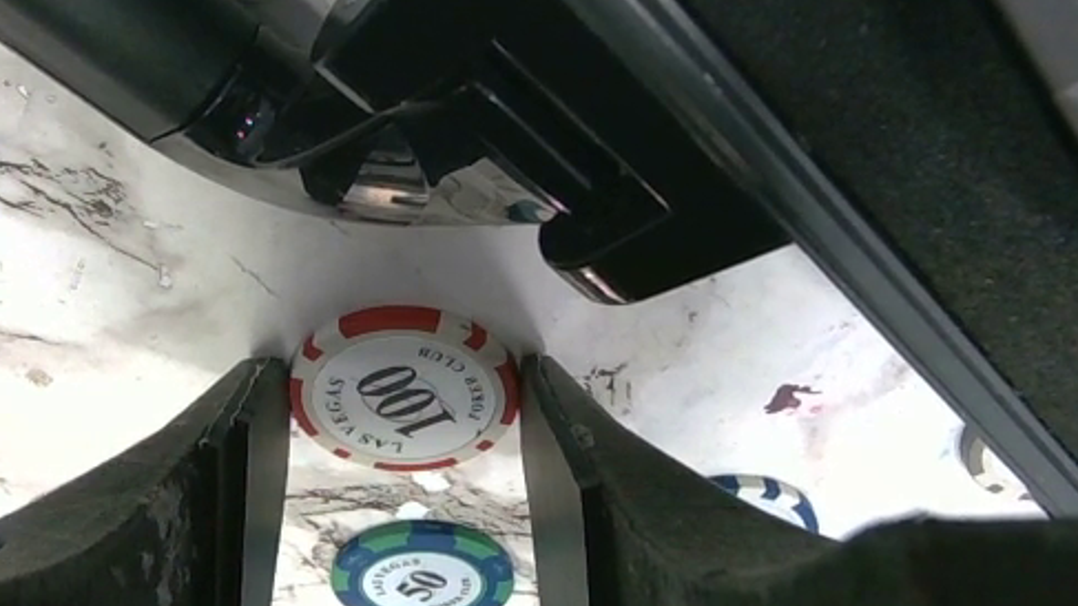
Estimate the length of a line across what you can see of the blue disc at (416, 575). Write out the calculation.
Real size ≈ 3.9 cm
Opposite edges: (330, 575), (512, 575)
Apparent size = 512 - 330 = 182 px
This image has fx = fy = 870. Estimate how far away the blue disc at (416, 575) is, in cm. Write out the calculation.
Depth = focal length × real size / apparent size = 870 × 3.9 / 182 = 18.6 cm
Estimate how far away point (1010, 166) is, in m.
0.061
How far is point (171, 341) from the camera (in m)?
0.146
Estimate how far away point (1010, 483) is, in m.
0.169
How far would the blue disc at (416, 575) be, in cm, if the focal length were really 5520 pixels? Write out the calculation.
Depth = focal length × real size / apparent size = 5520 × 3.9 / 182 = 118.3 cm
